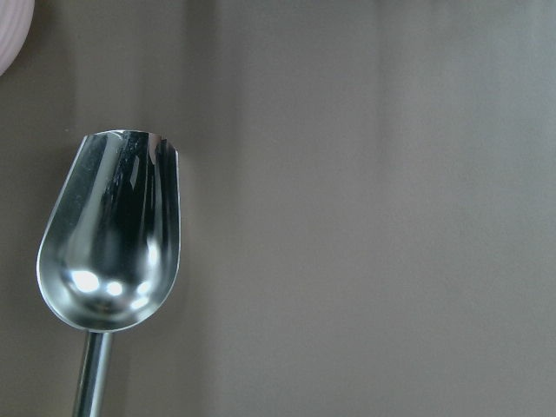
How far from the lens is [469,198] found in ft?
1.083

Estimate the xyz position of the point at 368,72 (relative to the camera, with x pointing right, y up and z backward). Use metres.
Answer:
(0.072, 0.108, -0.322)

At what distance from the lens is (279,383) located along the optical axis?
0.333 metres

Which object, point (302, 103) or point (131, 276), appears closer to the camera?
point (131, 276)

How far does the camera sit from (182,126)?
32.0 centimetres

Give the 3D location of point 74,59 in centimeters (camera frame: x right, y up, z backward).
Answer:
(-16.1, 11.6, -31.4)

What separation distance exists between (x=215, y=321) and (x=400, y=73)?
0.251 meters

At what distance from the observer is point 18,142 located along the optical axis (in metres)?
0.316

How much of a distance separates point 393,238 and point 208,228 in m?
0.151

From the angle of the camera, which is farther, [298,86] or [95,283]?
[298,86]

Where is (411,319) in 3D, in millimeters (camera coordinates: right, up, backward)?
(110, -93, -334)

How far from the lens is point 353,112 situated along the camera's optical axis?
32.4 cm

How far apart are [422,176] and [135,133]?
231mm

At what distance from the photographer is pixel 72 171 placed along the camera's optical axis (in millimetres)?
294

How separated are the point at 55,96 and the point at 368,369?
33.6 centimetres

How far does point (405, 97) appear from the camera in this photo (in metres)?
0.324

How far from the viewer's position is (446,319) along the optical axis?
33.5 cm

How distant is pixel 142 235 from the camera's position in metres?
0.294

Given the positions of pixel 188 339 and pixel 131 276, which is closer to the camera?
pixel 131 276

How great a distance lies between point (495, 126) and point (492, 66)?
0.159 feet

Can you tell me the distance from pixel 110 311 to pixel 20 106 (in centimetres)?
17.7
